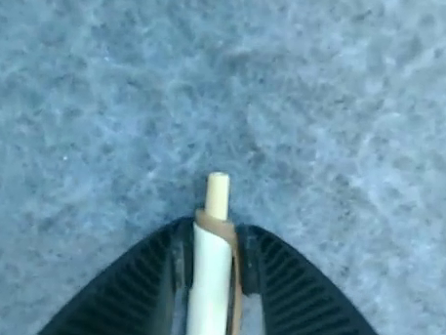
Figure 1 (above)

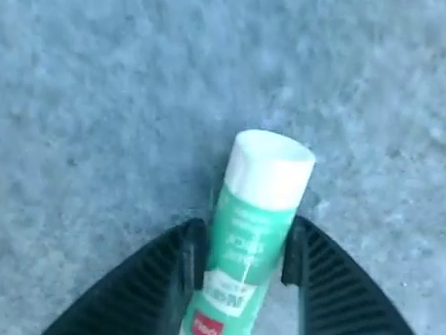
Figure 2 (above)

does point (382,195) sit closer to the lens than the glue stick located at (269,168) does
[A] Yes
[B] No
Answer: B
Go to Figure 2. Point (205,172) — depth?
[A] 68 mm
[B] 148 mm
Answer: B
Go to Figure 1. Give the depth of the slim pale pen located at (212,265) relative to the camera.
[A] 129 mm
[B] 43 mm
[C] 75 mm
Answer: A
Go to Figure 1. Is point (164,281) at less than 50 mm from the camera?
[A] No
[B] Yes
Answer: A
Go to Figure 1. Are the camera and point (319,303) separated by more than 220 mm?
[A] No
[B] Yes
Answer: A
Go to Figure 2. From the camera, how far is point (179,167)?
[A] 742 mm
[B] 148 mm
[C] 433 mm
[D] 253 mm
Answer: B
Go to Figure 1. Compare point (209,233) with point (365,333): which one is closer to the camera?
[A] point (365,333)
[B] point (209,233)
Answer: A
